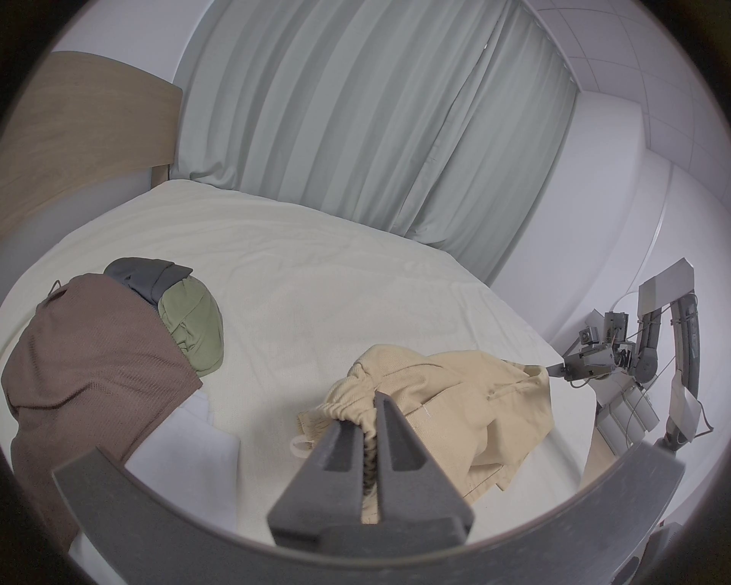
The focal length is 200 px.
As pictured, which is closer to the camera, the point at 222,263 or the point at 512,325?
the point at 222,263

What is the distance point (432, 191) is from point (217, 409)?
1.547 m

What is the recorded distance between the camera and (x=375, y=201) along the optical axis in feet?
3.985

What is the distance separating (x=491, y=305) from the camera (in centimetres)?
86.8

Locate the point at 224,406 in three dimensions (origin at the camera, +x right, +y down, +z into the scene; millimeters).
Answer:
(-158, 127, 172)

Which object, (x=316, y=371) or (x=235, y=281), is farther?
(x=235, y=281)

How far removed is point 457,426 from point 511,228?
84.28 inches

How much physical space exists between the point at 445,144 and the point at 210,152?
1.330 metres

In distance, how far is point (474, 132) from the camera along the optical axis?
1002mm

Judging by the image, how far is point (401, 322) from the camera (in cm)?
44.4

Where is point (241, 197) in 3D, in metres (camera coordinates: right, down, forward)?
(-0.589, -0.453, 0.787)

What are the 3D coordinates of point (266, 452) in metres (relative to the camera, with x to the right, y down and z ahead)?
(-0.101, 0.163, 0.154)

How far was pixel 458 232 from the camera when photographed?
4.860 feet

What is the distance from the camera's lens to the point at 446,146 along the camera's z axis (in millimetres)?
1008

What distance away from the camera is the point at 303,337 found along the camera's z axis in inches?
11.90

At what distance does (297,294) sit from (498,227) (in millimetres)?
1892

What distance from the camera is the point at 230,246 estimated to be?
16.52 inches

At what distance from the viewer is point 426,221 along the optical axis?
53.71 inches

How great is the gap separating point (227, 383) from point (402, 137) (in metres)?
1.348

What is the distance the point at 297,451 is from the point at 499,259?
2257mm

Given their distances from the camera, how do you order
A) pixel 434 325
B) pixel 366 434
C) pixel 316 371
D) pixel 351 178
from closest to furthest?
pixel 366 434
pixel 316 371
pixel 434 325
pixel 351 178

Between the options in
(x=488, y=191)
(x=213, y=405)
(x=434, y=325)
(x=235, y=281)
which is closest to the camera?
(x=213, y=405)
